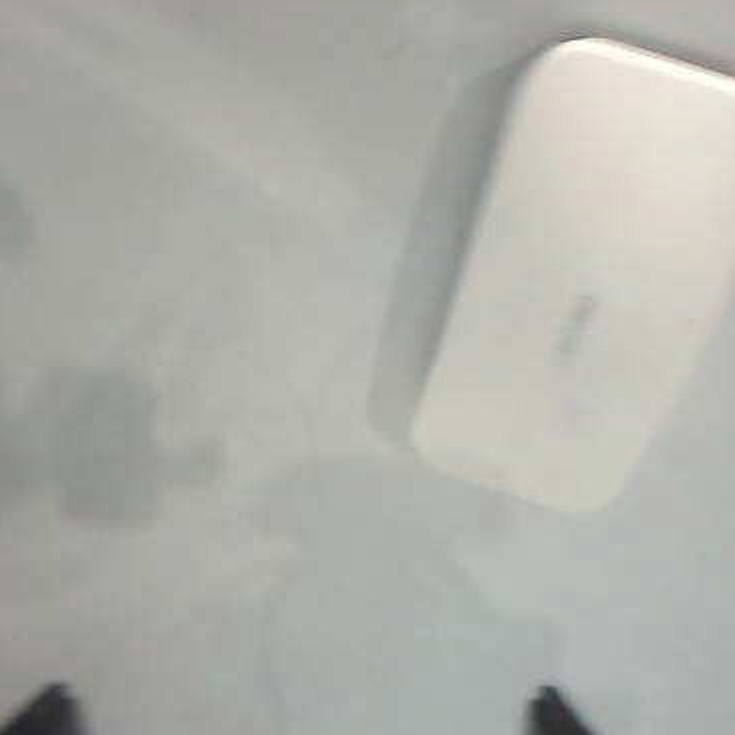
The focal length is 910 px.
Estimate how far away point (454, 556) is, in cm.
32.6
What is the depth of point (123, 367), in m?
0.301
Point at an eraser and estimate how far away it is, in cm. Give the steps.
Pixel: (595, 268)
Endpoints: (471, 237), (716, 318)
Size in the image = sqrt((716 - 471)**2 + (318 - 237)**2) = 258 px
Actual size ~ 7.0 cm
Depth = focal length * actual size / size in the image = 910 * 7.0 / 258 = 24.7 cm
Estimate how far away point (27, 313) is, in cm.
29.5
